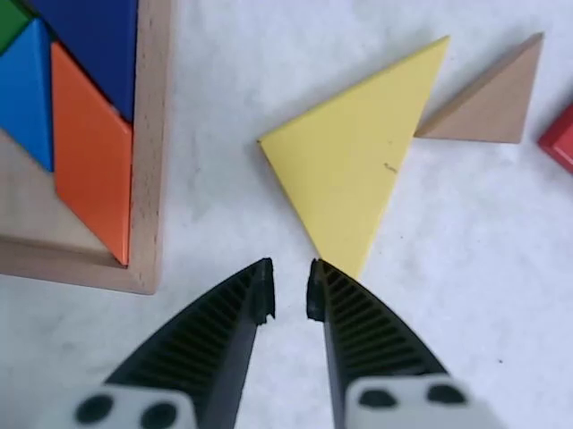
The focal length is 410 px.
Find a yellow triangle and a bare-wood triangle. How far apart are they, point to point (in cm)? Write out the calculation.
Yellow triangle: at (354, 174), depth ~ 13.5 cm
Bare-wood triangle: at (492, 99), depth ~ 12.6 cm
Gap across the image ~ 4.7 cm
Depth gap = 13.5 - 12.6 = 0.9 cm
Straight-line distance = sqrt(gap across the image**2 + depth gap**2) = sqrt(4.7**2 + 0.9**2) = 4.8 cm
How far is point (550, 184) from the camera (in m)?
0.140
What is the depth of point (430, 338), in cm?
15.8
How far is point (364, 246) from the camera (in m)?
0.143
